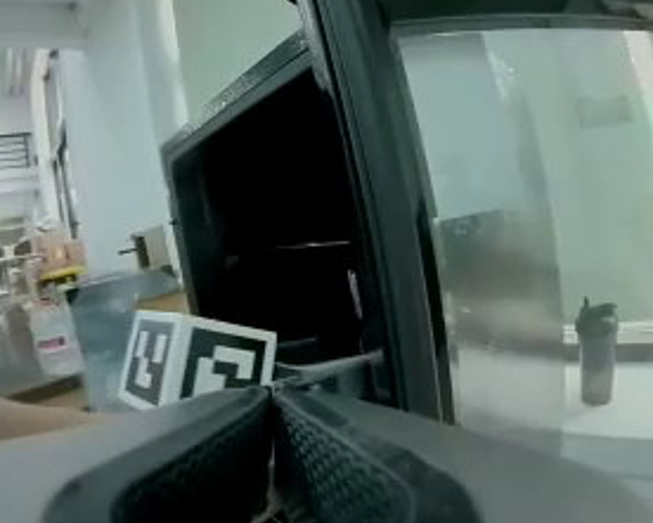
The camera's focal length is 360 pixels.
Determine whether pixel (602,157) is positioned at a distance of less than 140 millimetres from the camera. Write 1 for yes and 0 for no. 0
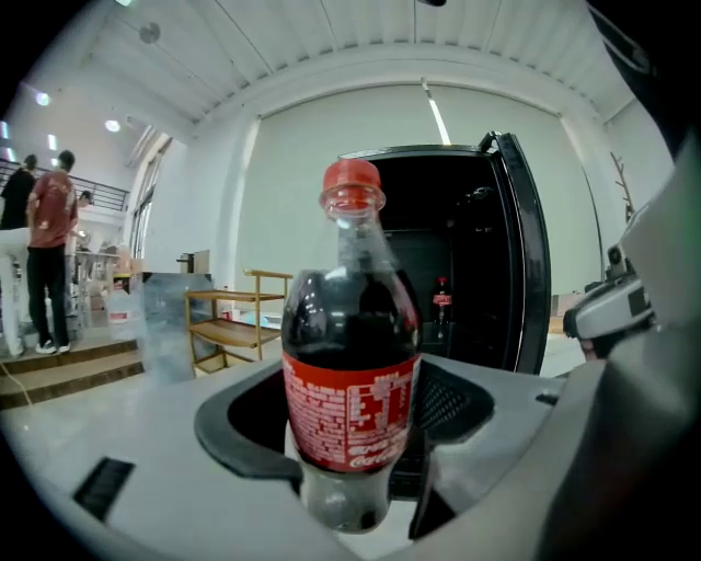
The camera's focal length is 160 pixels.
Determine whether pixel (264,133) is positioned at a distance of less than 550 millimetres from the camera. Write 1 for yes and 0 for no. 0
